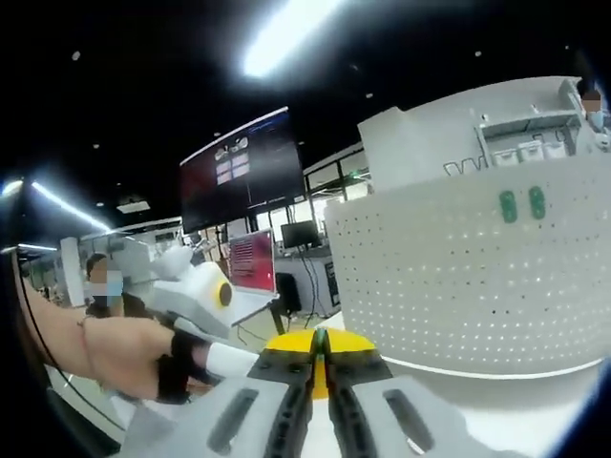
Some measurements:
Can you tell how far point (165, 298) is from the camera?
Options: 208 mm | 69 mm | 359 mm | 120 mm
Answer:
120 mm
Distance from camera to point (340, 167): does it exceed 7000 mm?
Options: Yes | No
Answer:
No
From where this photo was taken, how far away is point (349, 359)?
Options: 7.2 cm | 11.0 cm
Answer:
7.2 cm
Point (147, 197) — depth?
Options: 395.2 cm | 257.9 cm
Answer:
395.2 cm
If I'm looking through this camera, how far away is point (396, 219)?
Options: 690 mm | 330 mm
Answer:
330 mm
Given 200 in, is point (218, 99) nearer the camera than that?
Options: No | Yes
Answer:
Yes
